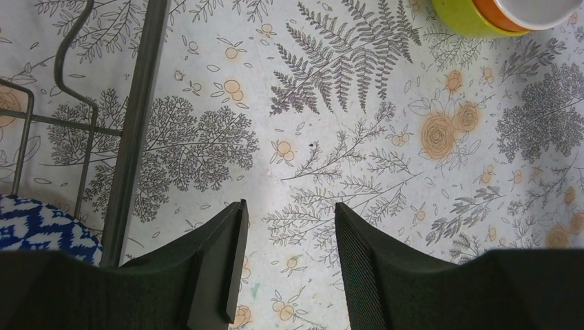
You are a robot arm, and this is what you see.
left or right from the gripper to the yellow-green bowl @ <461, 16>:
right
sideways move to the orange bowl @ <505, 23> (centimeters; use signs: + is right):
15.9
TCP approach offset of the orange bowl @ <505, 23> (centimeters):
14.0
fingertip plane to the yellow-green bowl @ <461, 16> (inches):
6.6
